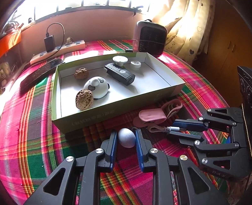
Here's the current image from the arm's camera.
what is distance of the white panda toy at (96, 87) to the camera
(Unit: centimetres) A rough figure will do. 16 centimetres.
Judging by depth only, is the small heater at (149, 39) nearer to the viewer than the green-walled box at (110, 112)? Nope.
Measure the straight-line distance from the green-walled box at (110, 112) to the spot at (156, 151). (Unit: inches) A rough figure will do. 3 inches.
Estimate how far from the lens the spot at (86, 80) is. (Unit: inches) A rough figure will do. 7 inches.
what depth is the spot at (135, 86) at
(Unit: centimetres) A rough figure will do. 20 centimetres.
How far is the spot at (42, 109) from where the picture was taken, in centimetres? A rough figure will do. 13 centimetres.
